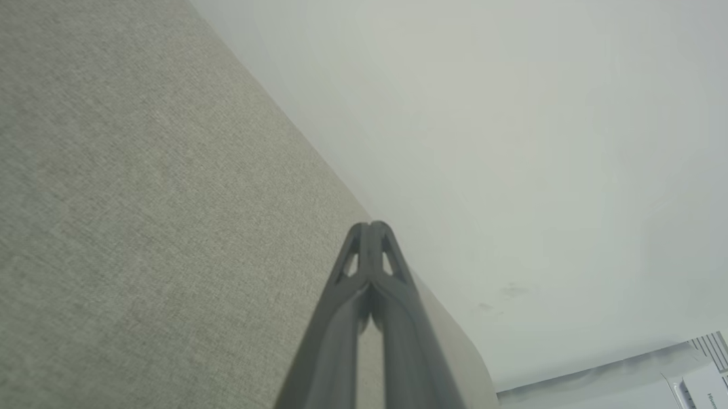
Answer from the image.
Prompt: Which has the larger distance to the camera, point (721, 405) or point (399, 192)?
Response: Point (721, 405)

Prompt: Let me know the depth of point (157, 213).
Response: 0.192 m

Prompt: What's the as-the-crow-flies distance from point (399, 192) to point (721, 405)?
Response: 1.114 m

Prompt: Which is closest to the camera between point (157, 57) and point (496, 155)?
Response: Point (157, 57)

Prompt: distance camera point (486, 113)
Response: 0.601 m

